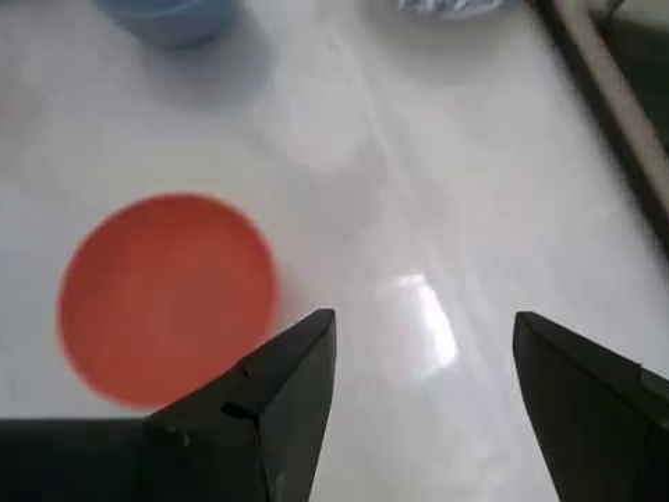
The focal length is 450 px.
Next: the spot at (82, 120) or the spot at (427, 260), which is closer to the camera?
The spot at (427, 260)
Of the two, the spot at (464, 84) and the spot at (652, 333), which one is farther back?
The spot at (464, 84)
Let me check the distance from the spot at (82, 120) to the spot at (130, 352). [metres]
0.235 m
